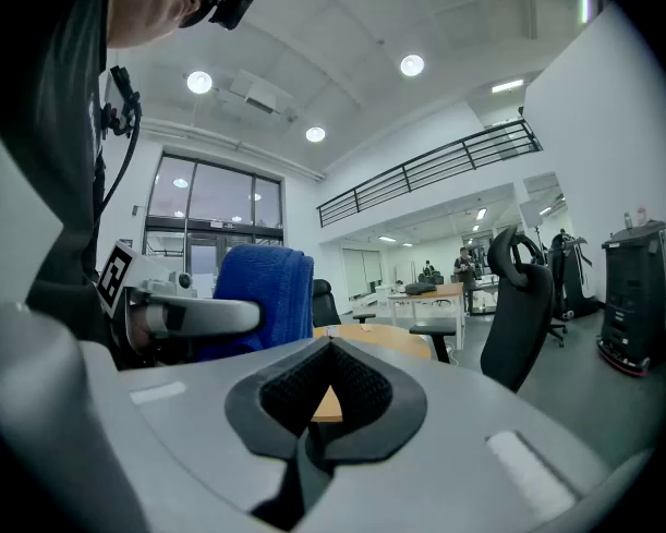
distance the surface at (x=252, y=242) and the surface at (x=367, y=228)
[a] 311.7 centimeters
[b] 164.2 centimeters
[a]
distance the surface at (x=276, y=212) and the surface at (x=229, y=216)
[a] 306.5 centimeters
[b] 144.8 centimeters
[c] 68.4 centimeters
[b]
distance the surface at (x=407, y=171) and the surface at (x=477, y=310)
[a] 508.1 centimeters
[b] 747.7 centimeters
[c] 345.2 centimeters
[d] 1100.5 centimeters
[c]
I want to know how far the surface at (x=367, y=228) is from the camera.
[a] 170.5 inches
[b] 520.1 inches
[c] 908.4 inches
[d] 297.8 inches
[a]
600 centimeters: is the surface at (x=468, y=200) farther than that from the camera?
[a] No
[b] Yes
[a]
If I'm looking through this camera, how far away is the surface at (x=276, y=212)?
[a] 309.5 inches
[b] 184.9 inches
[b]
